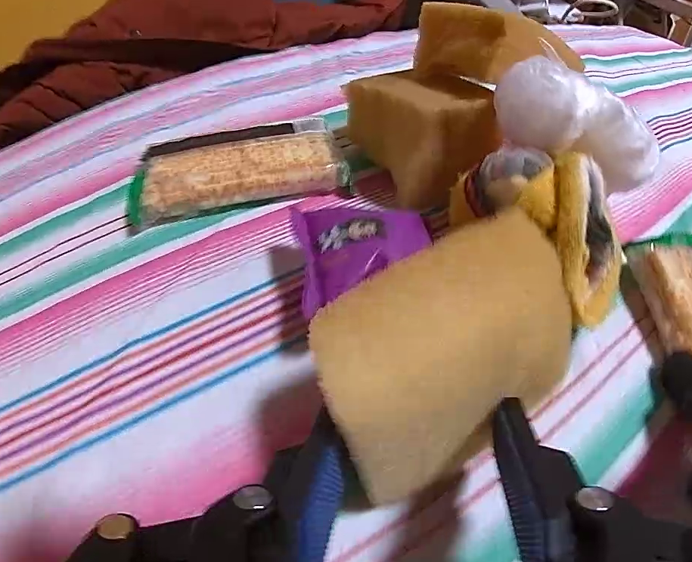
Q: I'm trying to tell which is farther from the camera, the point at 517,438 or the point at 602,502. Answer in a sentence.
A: The point at 517,438 lies farther out.
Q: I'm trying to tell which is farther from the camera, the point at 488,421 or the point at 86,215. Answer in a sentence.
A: The point at 86,215 lies farther out.
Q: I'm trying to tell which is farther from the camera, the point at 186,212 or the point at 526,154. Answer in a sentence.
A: The point at 186,212 lies farther out.
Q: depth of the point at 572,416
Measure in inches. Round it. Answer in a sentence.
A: I'd say 5 inches.
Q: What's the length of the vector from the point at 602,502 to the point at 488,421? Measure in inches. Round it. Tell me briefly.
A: Just about 2 inches.
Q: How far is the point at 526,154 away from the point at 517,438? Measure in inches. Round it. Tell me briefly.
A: Looks like 4 inches.
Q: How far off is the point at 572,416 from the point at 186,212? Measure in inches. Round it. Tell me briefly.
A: Roughly 7 inches.
